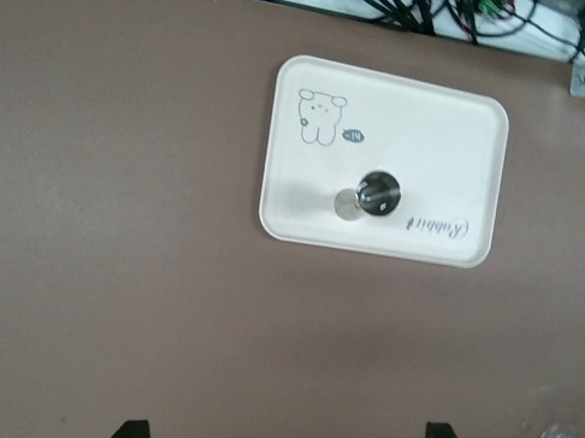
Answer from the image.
Sliding the camera sideways to get the tray @ 433,114 out of the shot quickest, which way should it move, right or left?

Left.

Taking min over x of the image's centre point and the tray @ 433,114, which would be picked, the centre or the object?

The centre.

